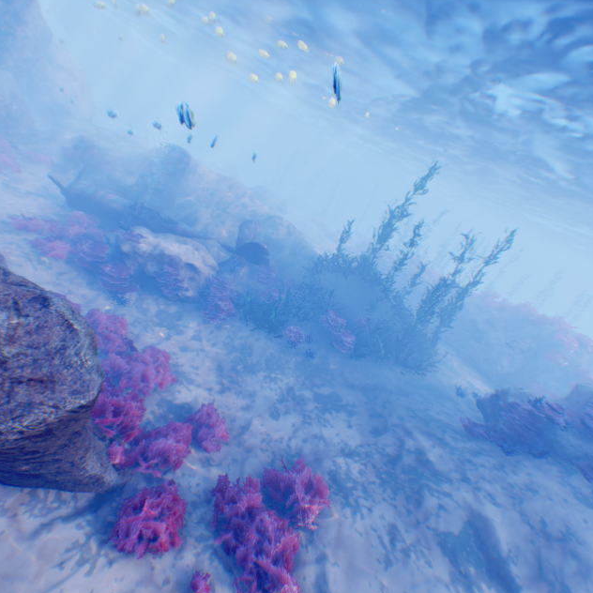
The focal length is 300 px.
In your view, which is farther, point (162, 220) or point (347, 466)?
point (162, 220)

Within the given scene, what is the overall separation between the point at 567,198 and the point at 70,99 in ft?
136

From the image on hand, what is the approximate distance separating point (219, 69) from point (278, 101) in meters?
9.11

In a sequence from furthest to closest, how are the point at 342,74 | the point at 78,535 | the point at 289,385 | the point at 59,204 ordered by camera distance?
the point at 342,74 > the point at 59,204 > the point at 289,385 > the point at 78,535

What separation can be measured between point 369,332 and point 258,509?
10848 millimetres

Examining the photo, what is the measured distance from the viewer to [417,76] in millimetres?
16204

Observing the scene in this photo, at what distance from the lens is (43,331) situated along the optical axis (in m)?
4.46

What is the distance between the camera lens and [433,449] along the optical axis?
28.9ft

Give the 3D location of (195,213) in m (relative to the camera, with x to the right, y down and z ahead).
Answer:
(-5.51, -4.51, 16.39)

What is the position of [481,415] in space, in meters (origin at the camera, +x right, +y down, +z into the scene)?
(7.23, 4.65, 11.72)

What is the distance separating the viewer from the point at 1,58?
16932 mm

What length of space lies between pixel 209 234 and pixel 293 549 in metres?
13.7

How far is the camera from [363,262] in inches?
668

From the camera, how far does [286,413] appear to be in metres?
10.2

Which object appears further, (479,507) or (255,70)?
(255,70)

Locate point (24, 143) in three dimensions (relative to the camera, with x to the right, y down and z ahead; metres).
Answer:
(-17.37, -9.78, 19.19)

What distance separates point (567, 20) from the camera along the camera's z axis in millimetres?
8567

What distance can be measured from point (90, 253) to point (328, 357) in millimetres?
10931

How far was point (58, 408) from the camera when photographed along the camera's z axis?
14.1 feet

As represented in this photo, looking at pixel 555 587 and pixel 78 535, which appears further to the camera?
pixel 555 587

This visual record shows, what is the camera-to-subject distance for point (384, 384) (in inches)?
492

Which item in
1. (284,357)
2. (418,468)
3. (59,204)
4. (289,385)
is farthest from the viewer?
(59,204)

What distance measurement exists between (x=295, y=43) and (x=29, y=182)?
59.5 feet
